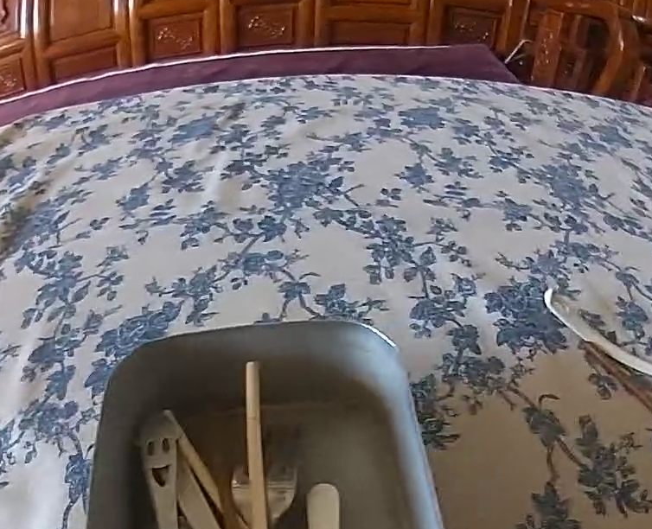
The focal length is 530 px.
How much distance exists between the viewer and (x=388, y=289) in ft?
1.06

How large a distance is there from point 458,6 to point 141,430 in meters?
1.26

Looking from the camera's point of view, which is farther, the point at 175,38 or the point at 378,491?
the point at 175,38

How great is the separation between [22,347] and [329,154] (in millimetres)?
296

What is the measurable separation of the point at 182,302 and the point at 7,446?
13.4cm

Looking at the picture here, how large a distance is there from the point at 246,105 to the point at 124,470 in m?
0.47

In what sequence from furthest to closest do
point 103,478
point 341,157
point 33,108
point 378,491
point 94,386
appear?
1. point 33,108
2. point 341,157
3. point 94,386
4. point 378,491
5. point 103,478

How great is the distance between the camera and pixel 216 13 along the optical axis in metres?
1.17

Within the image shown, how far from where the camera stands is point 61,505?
0.21 m

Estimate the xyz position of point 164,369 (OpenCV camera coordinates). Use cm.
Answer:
(-7.1, 4.2, 22.3)

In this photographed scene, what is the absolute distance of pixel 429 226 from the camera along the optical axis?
14.85 inches

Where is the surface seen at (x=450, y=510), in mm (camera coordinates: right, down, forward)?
(52, 105, 206)

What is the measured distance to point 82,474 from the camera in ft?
0.74

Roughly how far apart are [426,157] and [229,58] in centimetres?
82.0

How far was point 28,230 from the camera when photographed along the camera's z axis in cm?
40.5

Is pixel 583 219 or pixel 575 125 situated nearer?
pixel 583 219

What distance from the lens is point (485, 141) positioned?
1.663 feet

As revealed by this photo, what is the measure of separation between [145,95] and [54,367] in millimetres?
455

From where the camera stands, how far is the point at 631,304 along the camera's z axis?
315 mm

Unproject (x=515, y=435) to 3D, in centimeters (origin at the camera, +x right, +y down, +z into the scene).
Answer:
(9.2, 8.1, 23.6)

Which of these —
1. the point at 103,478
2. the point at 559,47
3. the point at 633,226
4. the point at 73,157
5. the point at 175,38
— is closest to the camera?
the point at 103,478

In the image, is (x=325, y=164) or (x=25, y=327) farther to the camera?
(x=325, y=164)

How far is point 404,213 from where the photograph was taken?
389mm
